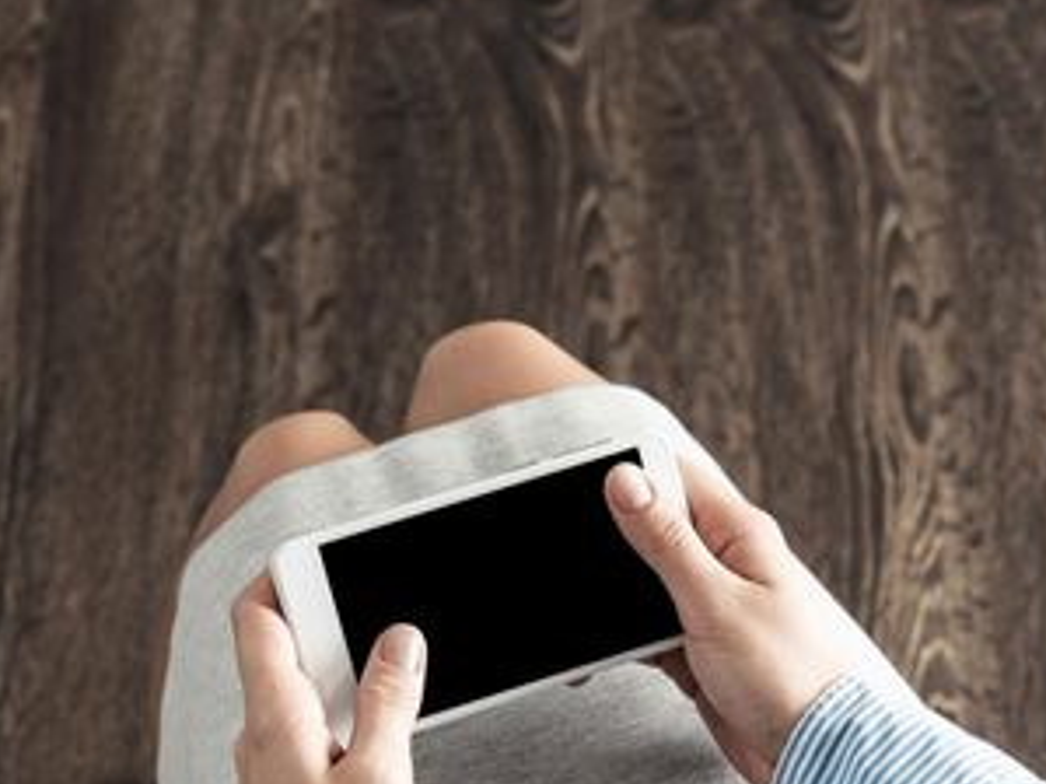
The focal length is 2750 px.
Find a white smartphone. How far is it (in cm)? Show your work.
Position in the image: (484, 586)
Opposite edges: (292, 631), (680, 505)
Apparent span = √((680 − 292)² + (631 − 505)²) = 408 px
True span ≈ 13.6 cm
Depth = focal length × true span ÷ apparent span = 2750 × 13.6 ÷ 408 = 91.7 cm
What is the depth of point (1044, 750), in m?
1.278
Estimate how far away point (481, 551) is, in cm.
91.7
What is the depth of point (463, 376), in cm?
106.7
